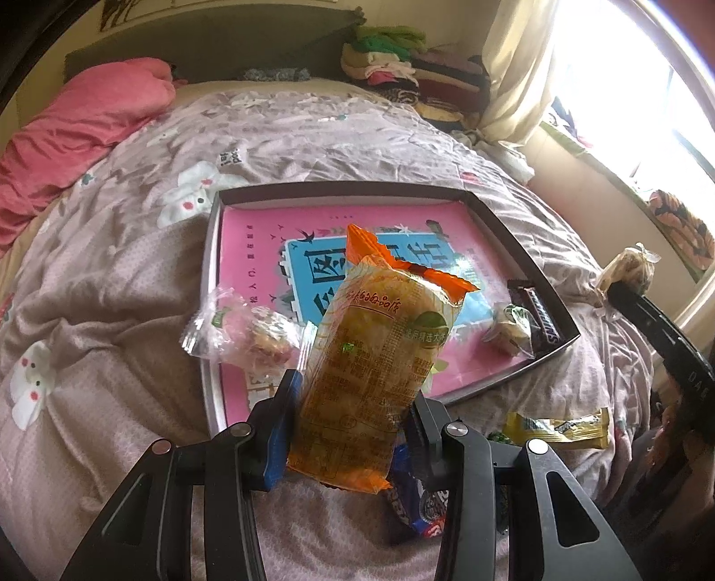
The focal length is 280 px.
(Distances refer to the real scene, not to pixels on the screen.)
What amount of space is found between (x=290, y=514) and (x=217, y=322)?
0.109 m

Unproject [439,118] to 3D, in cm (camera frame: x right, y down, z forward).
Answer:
(54.4, -116.1, 136.0)

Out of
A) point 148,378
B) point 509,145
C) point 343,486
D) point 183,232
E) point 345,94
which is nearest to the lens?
point 343,486

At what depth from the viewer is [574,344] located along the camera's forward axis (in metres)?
0.224

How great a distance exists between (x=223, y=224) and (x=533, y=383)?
12.18 inches

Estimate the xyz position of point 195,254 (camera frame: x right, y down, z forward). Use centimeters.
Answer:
(-13.1, -4.3, 20.2)

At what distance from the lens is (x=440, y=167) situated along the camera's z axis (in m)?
0.447

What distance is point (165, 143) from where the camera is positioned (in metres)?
0.364

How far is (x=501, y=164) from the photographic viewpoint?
1.153m

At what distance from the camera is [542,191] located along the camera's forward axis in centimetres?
134.9

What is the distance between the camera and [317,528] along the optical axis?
112mm

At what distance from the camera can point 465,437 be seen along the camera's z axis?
0.071 m

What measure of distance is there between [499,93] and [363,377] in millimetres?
1956

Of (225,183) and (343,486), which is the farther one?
(225,183)

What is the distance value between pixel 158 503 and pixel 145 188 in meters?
0.363

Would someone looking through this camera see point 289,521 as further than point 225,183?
No

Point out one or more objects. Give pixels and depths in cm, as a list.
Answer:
- blue wrapped snack [416,501]: 11.6 cm
- shallow box [497,234]: 28.8 cm
- floral quilt [134,358]: 15.1 cm
- dark chocolate bar [539,313]: 21.3 cm
- pale wrapped snack [510,331]: 19.0 cm
- yellow wrapped snack [559,427]: 16.3 cm

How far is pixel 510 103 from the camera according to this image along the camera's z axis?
113.4 centimetres
